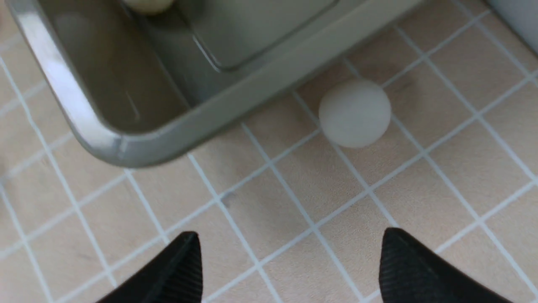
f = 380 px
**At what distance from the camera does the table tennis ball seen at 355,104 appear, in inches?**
7.9

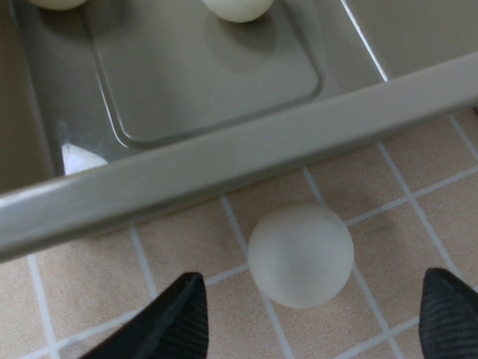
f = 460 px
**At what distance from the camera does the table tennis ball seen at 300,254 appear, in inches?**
6.1

